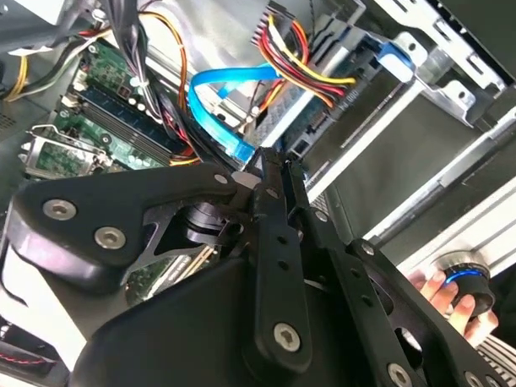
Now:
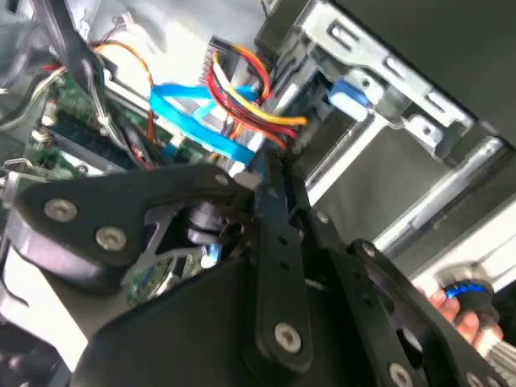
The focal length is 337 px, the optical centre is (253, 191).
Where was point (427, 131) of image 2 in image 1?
[462, 95]
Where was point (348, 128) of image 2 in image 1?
[389, 92]
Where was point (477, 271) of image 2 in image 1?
[476, 257]
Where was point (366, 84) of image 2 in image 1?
[413, 47]
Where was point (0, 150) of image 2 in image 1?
[26, 117]
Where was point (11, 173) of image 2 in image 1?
[37, 138]
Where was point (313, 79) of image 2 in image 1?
[358, 45]
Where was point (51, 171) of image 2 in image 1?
[75, 139]
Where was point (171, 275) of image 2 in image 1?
hidden
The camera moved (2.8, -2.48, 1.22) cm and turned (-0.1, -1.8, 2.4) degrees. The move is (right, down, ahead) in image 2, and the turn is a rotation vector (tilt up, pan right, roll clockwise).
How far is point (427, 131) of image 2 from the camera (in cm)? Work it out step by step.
Match in image 1: (462, 95)
Lens distortion: small
With the camera's turn undone = (462, 95) rotated by (0.1, 1.8, -2.4) degrees = (473, 83)
Disparity in y = 83 − 131 = -48 px
Pixels from centre = 83 − 191 = -108 px
Depth = (focal length × move down − pixels from centre × move ahead) ÷ disparity = (337 × (-2.48) − (-108) × 1.22) ÷ (-48) = (-835.76 − (-131.76)) ÷ (-48) = -704 ÷ (-48) = 14.7 cm
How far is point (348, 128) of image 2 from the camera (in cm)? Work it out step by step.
Match in image 1: (389, 92)
Lens distortion: small
With the camera's turn undone = (389, 92) rotated by (0.1, 1.8, -2.4) degrees = (397, 84)
Disparity in x = 397 − 348 = 49 px
Pixels from centre = 397 − 253 = 144 px
Depth = (focal length × move right − pixels from centre × move ahead) ÷ disparity = (337 × 2.8 − 144 × 1.22) ÷ 49 = (943.6 − 175.68) ÷ 49 = 767.92 ÷ 49 = 15.7 cm
